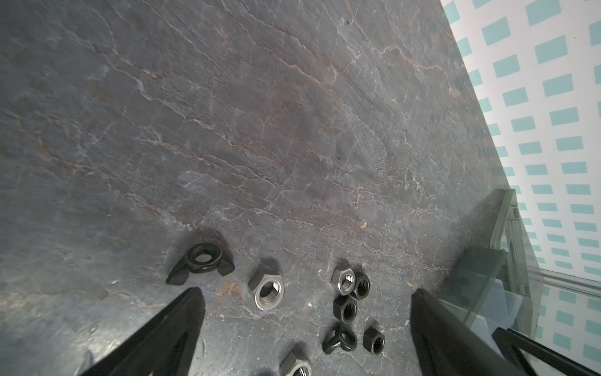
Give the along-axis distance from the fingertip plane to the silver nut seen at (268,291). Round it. 5 cm from the fingertips.
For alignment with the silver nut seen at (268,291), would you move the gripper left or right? Looks like left.
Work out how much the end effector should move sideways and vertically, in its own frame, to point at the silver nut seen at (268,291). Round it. The gripper should go 3 cm to the left and 6 cm down.
